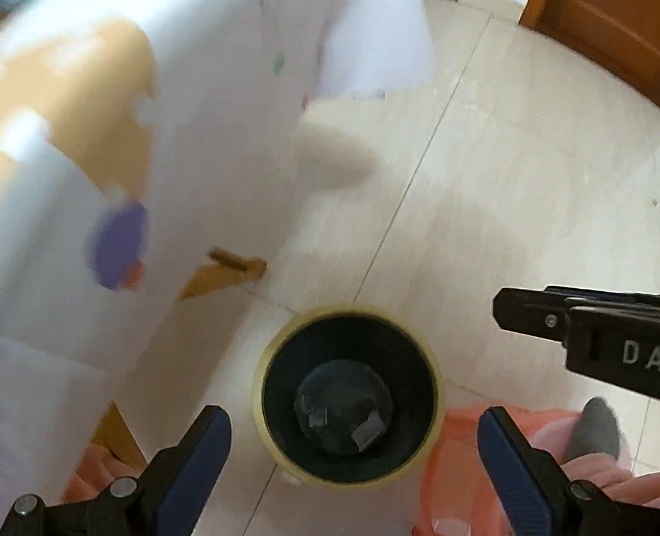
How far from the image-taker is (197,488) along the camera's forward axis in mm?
82

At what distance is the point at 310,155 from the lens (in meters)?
0.841

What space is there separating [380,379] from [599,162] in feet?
3.044

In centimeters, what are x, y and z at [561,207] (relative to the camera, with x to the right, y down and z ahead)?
(57.1, -16.9, 80.9)

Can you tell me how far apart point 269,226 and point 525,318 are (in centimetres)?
67.0

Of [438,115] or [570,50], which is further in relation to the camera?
[570,50]

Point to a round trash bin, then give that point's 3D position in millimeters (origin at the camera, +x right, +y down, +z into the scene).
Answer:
(349, 399), at (34, 236, 653)

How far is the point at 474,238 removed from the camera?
0.757m

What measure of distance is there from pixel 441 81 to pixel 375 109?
0.866 feet

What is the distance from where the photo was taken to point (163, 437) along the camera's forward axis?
604 millimetres

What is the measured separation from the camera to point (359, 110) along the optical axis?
90.9cm

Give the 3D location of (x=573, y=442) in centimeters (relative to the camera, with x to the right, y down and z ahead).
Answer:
(27.9, 19.2, 33.2)

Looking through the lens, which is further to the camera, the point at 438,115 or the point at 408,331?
the point at 438,115

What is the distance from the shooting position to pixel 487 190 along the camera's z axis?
0.812 meters

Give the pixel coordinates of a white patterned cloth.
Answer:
[64,194]

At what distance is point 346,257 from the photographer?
28.97 inches

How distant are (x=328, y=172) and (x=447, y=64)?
24.06 inches

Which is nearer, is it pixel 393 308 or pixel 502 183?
pixel 393 308

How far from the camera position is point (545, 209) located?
802 mm
